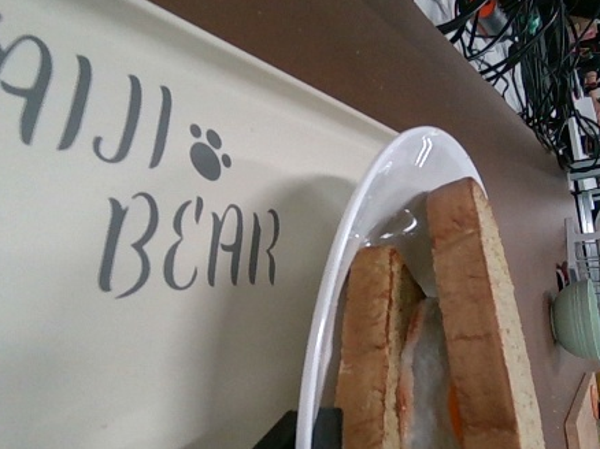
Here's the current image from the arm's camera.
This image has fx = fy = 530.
1. how far apart the surface at (x=465, y=374) and the surface at (x=110, y=115)
Report lengths in centimetres.
14.3 centimetres
2. For the surface at (x=550, y=82) and the surface at (x=118, y=344), which is farther from the camera?
the surface at (x=550, y=82)
3. Depth estimate for the surface at (x=234, y=73), please. Report lengths in centimetres.
20.5 centimetres
4. Estimate depth: the surface at (x=296, y=230). Report lengths in centimetres.
22.9 centimetres
5. Tell me the distance from the camera to the surface at (x=465, y=374). Report lengths in centimetres.
18.1 centimetres
6. Is the surface at (x=237, y=226) at less than 12 centimetres from the camera?
nope
7. So how far away from us is the surface at (x=110, y=115) in this picture (centimetres)?
16.0 centimetres
